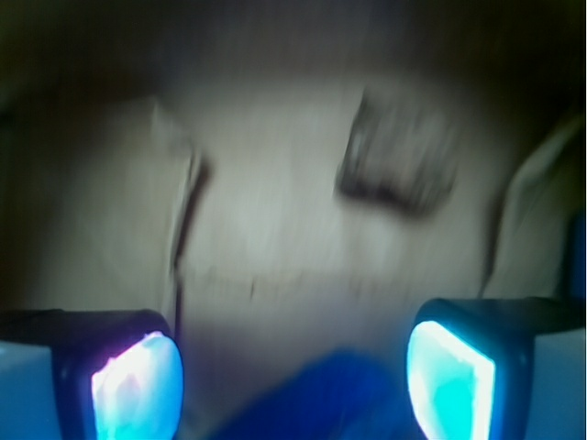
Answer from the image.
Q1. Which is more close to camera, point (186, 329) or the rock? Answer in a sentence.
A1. Between point (186, 329) and the rock, the one closer to the camera is the rock.

